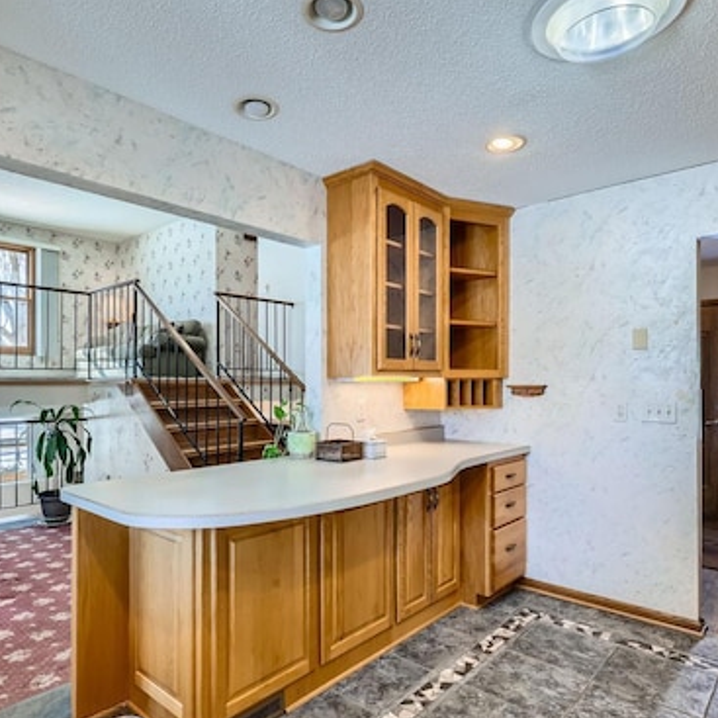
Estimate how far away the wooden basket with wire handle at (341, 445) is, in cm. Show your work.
Opposite edges: (316, 443), (363, 444)
True size ≈ 24.6 cm
Apparent size = √((363 − 316)² + (444 − 443)²) = 47 px
Focal length ≈ 530 px
Depth = focal length × true size ÷ apparent size = 530 × 24.6 ÷ 47 = 277.4 cm
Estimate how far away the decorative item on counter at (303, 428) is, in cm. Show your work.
Opposite edges: (302, 404), (302, 458)
True size ≈ 30.0 cm
Apparent size = 458 − 404 = 54 px
Depth = focal length × true size ÷ apparent size = 530 × 30.0 ÷ 54 = 294.4 cm
